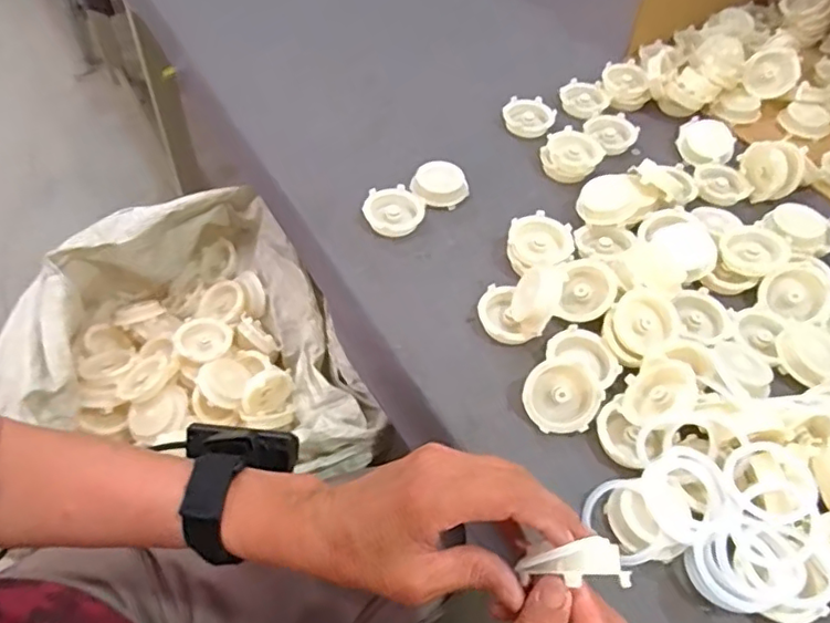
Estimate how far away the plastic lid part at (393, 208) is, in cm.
61.9
